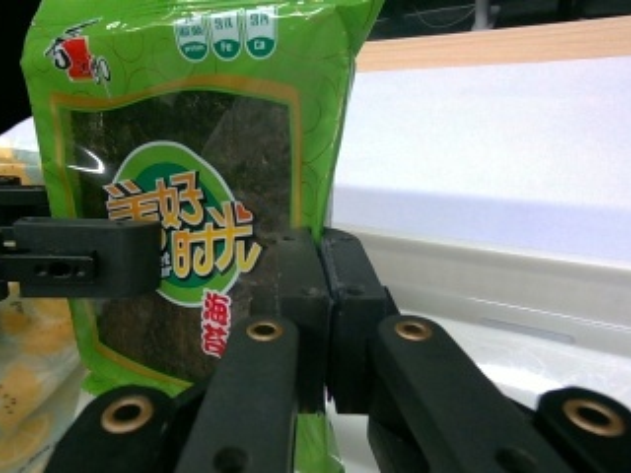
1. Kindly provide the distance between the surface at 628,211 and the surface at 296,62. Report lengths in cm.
19.8 centimeters.
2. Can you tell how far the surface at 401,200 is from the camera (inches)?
10.2 inches.
